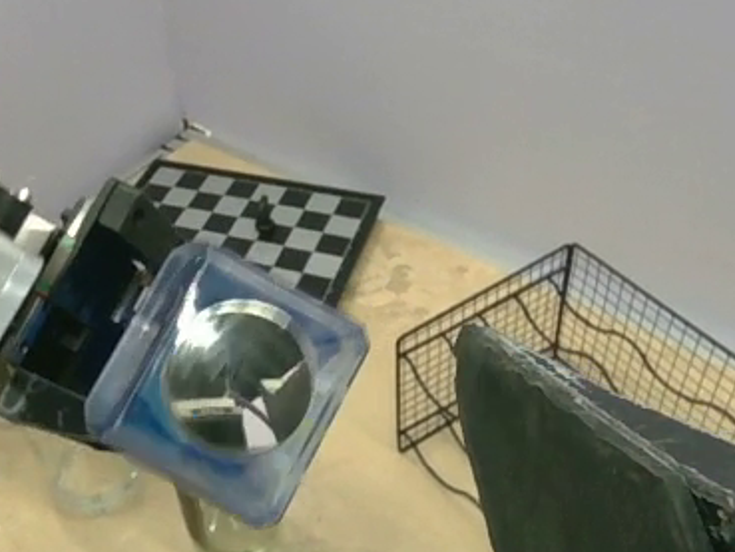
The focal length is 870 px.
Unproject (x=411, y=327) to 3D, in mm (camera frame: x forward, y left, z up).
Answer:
(936, -41, -53)

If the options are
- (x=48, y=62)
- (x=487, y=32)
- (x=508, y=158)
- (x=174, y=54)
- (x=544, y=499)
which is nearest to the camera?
(x=544, y=499)

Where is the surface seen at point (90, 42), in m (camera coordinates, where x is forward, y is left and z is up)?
(1.059, 0.355, 0.300)

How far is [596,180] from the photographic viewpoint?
0.902m

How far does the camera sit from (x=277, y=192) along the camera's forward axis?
1079 mm

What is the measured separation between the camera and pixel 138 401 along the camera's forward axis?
0.219 meters

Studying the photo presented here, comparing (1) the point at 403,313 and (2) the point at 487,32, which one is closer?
(2) the point at 487,32

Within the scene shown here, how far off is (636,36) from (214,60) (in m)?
0.558

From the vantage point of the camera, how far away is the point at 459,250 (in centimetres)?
102.6

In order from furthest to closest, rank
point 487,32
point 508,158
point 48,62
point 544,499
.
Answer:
point 48,62 > point 508,158 > point 487,32 > point 544,499

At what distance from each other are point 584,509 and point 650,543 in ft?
0.048

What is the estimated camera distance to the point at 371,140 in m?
1.049

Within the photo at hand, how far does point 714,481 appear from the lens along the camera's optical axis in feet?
0.290

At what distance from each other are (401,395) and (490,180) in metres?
0.280

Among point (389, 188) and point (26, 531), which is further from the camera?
point (389, 188)

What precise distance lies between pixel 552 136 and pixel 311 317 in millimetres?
717

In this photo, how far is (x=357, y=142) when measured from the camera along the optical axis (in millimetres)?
1065

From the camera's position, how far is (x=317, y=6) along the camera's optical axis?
981 millimetres

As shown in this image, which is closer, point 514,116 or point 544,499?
point 544,499

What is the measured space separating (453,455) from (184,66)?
67.0 cm

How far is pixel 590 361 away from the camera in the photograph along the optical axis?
2.960ft

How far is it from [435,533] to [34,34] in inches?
28.14

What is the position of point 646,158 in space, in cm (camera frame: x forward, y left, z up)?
(85.9, -25.3, 11.1)
